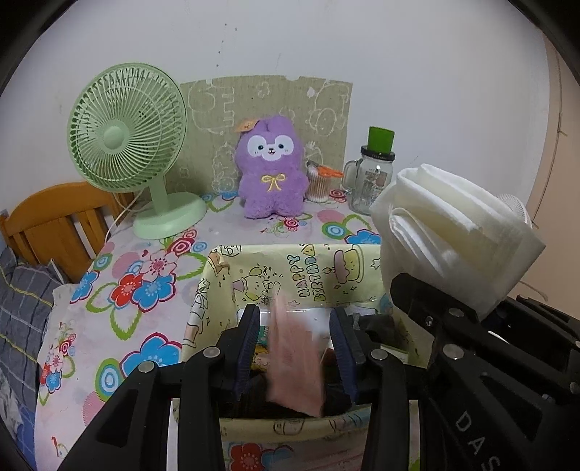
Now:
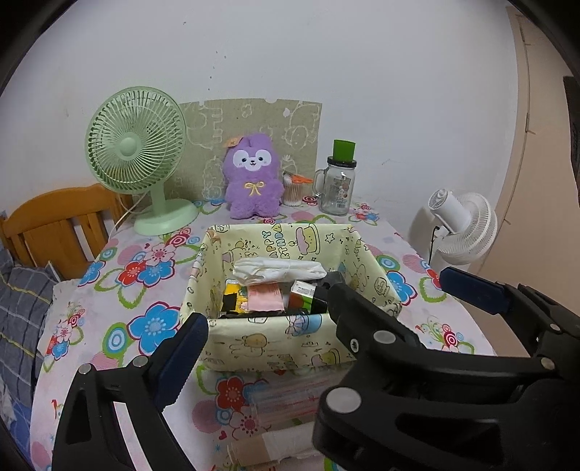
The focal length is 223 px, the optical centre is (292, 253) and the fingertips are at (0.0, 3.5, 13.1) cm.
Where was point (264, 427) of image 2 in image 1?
out of view
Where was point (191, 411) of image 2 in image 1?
out of view
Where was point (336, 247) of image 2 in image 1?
[383, 273]
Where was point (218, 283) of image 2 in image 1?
[228, 322]
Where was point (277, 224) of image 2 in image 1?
[308, 245]
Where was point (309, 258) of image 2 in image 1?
[348, 287]
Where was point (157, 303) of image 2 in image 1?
[154, 334]
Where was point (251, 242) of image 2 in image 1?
[271, 269]
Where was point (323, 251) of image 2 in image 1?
[367, 278]
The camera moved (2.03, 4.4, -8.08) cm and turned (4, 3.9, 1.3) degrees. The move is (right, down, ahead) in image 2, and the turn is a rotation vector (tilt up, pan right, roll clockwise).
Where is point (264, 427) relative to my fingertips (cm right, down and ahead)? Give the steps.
In image 1: out of view, so can't triangulate
Estimated depth ≈ 16.6 cm
Right of the camera ≈ -2.7 cm
Down from the camera ≈ 16.9 cm
Offset = (right, down, depth) − fingertips = (-2.7, 16.9, 16.6) − (0.0, 3.5, 13.1) = (-2.7, 13.4, 3.5) cm
Is that point where the fingertips would close? no
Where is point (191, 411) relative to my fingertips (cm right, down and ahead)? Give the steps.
In image 1: out of view, so can't triangulate
Estimated depth ≈ 16.9 cm
Right of the camera ≈ -10.4 cm
Down from the camera ≈ 16.2 cm
Offset = (right, down, depth) − fingertips = (-10.4, 16.2, 16.9) − (0.0, 3.5, 13.1) = (-10.4, 12.7, 3.8) cm
Is that point where the fingertips would close? no
